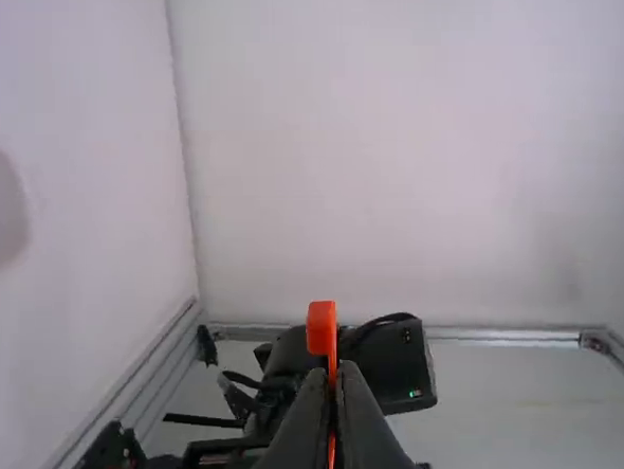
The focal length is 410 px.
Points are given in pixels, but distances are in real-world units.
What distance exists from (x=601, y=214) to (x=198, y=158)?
0.917 meters

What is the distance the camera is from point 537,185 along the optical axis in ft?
2.889

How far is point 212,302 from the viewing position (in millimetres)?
1061

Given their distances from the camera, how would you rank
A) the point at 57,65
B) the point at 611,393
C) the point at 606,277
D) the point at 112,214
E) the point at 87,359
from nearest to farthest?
1. the point at 57,65
2. the point at 87,359
3. the point at 112,214
4. the point at 611,393
5. the point at 606,277

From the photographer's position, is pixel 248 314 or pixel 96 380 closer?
pixel 96 380

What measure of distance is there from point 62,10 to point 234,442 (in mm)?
632

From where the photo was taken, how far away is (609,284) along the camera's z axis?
0.922 meters

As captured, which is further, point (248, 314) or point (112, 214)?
point (248, 314)

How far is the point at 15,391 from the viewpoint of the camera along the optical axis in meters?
0.498

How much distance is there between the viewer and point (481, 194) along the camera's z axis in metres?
0.902

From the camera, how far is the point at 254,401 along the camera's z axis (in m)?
0.267

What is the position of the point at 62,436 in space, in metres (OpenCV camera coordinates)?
(-0.341, 0.277, 0.576)

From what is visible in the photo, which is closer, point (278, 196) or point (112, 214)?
point (112, 214)

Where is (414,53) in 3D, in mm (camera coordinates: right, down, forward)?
(211, -373, 840)

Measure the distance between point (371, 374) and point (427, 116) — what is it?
2.378 feet

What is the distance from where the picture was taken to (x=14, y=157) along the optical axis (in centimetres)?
50.1

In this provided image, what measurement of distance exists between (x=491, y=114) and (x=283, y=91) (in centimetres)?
44.5

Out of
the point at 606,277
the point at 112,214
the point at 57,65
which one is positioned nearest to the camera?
the point at 57,65

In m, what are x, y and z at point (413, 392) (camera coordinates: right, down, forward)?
(0.062, 0.097, 0.251)

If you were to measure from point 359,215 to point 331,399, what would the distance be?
87.5 cm

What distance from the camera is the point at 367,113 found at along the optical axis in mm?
887

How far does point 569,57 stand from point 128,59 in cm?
85.1

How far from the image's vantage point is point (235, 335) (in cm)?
105.8
